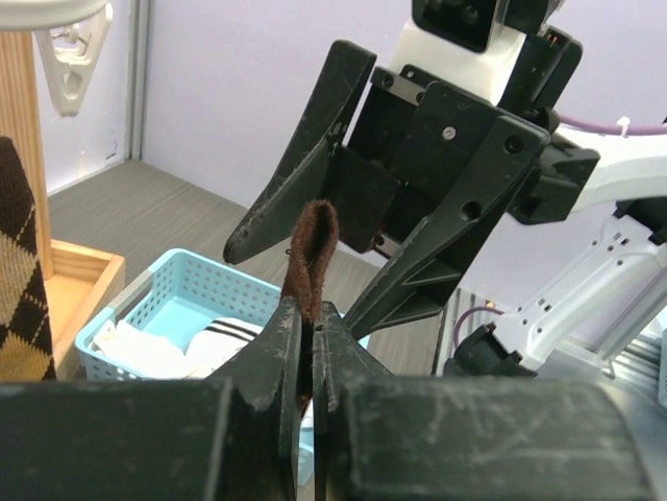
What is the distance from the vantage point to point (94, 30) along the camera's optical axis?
18.8 cm

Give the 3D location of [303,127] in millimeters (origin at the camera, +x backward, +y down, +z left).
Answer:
(-220, -60, 15)

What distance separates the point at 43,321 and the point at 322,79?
0.591 feet

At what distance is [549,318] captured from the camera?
0.52 metres

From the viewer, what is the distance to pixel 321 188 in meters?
0.24

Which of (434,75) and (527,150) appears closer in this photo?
(527,150)

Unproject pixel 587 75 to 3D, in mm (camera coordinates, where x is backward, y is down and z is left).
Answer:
(-662, -252, -365)

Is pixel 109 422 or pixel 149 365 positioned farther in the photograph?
pixel 149 365

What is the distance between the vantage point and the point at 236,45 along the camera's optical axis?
0.80m

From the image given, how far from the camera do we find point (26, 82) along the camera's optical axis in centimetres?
45.2

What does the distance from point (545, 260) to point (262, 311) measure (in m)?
0.51

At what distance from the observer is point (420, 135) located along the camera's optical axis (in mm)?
219

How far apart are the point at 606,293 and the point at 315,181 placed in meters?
0.42

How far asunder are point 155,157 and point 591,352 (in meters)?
0.95

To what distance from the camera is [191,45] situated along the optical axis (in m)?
0.82

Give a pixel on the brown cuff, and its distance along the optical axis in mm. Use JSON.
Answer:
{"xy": [313, 245], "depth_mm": 157}

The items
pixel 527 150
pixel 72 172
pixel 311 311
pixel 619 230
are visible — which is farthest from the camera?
pixel 72 172

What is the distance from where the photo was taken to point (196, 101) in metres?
0.87
